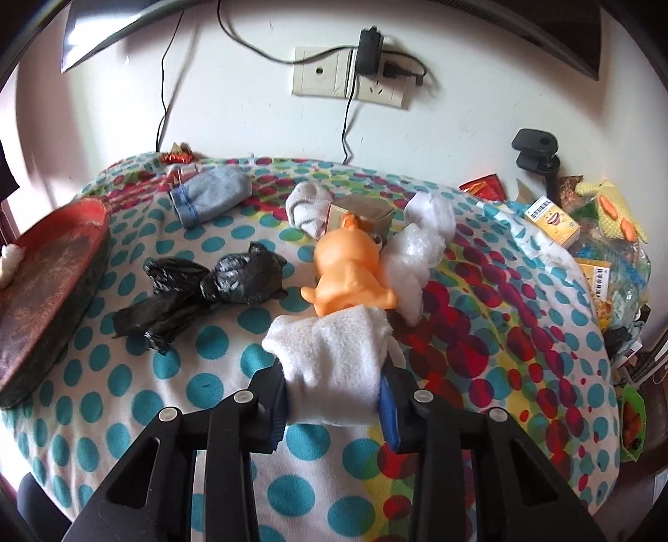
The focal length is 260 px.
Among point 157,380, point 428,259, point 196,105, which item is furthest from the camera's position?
point 196,105

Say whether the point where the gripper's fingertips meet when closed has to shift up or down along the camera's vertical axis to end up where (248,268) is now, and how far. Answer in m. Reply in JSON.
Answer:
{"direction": "up", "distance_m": 0.046}

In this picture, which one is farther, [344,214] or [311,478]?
[344,214]

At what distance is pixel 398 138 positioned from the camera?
0.359 meters

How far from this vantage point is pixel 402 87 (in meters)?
0.290

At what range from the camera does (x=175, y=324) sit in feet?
0.466

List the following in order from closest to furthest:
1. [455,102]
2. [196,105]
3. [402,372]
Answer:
[402,372]
[455,102]
[196,105]

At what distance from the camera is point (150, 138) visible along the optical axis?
374mm

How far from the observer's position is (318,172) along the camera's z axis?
1.216 ft

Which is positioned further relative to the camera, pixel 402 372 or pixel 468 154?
pixel 468 154

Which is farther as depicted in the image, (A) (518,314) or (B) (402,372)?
(A) (518,314)

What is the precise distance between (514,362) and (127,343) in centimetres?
29.9

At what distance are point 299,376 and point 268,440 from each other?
3.3 centimetres

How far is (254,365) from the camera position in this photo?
0.150 meters

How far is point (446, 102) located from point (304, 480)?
0.472m

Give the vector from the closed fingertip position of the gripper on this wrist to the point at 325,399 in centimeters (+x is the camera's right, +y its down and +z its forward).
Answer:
(-0.4, 0.7, -3.9)

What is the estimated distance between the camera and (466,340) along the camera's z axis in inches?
6.86

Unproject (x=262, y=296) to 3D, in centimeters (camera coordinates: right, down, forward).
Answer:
(-4.6, 0.8, 16.5)

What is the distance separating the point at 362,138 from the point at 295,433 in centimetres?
40.8

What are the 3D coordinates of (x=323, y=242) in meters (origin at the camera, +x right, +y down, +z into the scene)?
(-0.007, -0.029, 0.180)

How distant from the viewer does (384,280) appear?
168 millimetres

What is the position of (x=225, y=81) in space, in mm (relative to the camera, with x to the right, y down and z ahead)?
(-180, -340, 304)

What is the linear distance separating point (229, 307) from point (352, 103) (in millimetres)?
348

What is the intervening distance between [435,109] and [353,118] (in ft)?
0.435

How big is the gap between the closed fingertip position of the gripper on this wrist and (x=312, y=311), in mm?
61

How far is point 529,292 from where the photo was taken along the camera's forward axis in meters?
0.225

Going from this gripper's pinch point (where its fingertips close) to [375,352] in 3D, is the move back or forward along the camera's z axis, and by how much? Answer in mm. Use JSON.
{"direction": "back", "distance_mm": 31}
